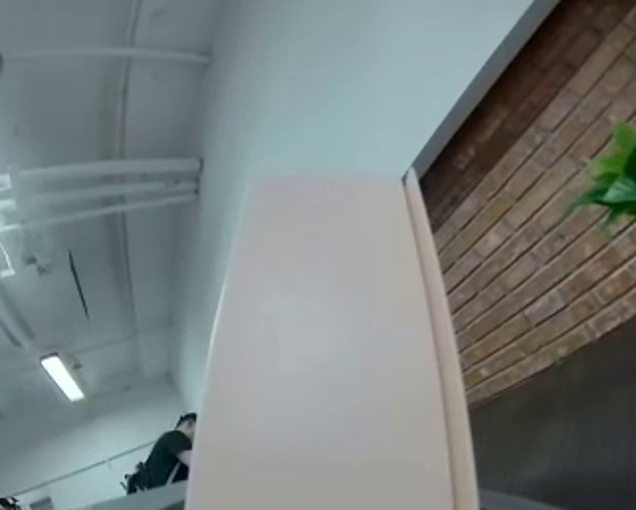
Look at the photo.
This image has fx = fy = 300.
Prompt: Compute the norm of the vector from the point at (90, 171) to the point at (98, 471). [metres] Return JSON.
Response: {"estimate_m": 4.346}

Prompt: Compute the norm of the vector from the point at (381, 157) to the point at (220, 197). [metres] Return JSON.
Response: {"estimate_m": 1.228}

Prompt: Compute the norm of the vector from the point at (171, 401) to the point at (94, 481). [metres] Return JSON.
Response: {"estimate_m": 1.769}

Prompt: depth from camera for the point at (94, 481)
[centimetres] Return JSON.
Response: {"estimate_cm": 298.0}

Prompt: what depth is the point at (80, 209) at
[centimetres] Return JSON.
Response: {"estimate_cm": 179.1}

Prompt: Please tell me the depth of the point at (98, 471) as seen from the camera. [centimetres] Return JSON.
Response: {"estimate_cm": 310.4}

